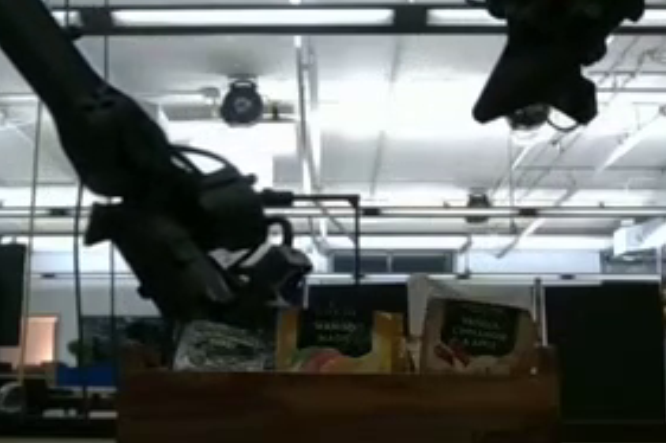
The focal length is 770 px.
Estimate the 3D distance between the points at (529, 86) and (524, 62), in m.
0.018
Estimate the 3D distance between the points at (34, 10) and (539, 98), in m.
0.379
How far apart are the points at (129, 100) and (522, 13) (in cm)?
30.1
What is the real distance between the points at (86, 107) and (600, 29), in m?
0.382
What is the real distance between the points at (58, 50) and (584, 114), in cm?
41.0
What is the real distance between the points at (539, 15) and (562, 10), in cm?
1.6
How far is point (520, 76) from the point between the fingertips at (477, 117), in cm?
4.1
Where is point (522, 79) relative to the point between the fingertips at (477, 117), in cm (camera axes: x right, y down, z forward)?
2.8, -2.2, -2.1
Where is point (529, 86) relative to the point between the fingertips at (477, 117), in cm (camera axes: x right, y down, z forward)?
3.4, -1.8, -1.7
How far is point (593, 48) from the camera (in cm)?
57.0
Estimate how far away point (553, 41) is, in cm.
53.9
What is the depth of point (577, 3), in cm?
50.8
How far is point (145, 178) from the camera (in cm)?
61.2
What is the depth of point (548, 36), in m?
0.539
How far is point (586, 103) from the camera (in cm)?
61.0
